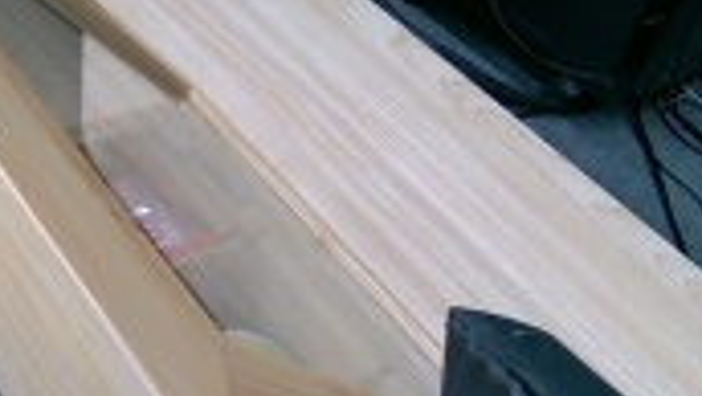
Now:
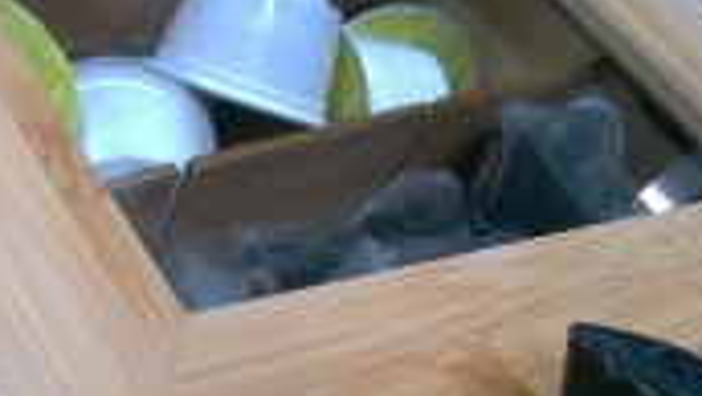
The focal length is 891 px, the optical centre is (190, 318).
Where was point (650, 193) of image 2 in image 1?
out of view
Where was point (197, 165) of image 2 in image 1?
out of view
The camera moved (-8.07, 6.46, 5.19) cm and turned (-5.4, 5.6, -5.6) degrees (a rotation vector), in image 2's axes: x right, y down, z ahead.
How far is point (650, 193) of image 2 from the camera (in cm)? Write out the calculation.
Match in image 1: out of view, so can't triangulate
Depth by eye ≈ 23.5 cm
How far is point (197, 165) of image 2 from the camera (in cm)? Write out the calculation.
Match in image 1: out of view, so can't triangulate
Depth by eye ≈ 17.3 cm
